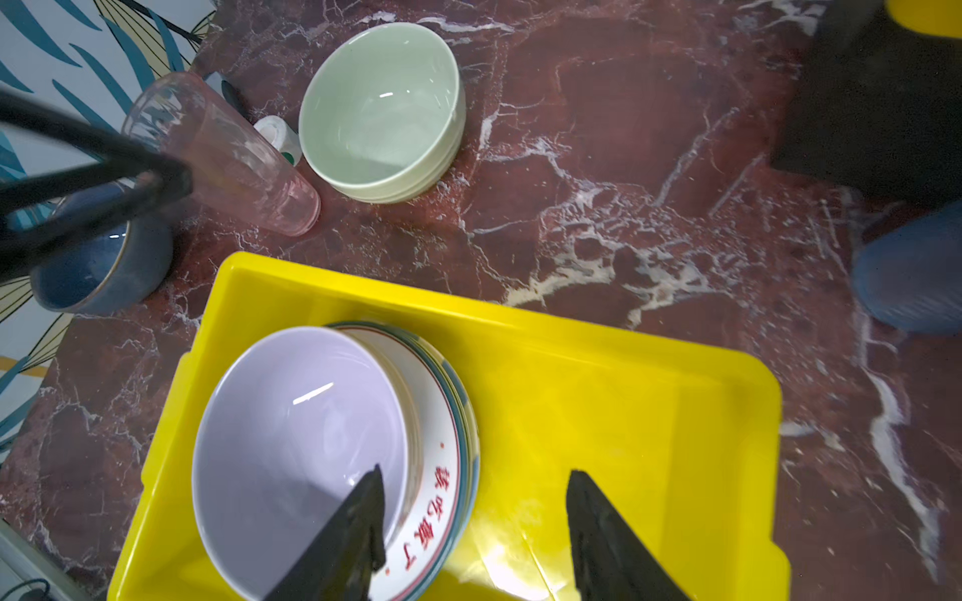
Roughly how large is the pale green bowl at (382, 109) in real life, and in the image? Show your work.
Real span ~ 16.7 cm
Opposite edges: (362, 32), (401, 200)
Span in pixels = sqrt((401 - 362)**2 + (200 - 32)**2) = 172 px
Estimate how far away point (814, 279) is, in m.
0.25
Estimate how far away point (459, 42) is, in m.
0.38
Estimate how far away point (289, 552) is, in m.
0.22
